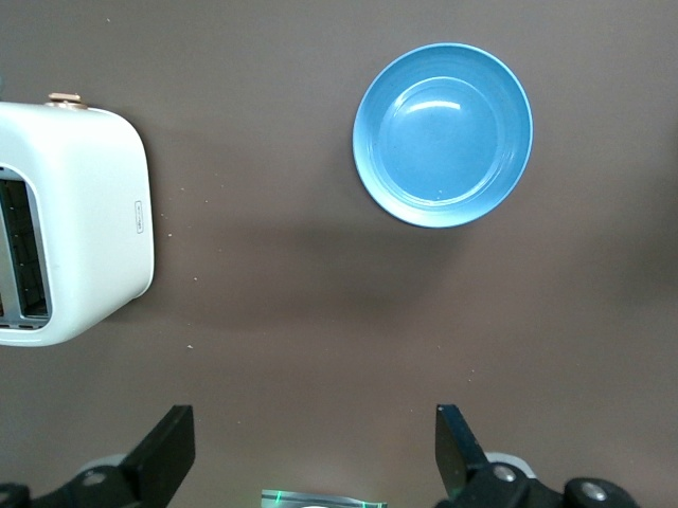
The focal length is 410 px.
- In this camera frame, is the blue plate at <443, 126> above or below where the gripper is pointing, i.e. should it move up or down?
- up
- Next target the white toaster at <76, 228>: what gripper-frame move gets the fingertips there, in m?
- left: 0.231 metres; up: 0.071 metres; forward: 0.211 metres
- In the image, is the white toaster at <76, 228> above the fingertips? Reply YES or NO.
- YES
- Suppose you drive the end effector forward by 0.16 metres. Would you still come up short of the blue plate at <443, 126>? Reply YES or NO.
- YES
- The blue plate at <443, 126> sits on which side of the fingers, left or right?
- right
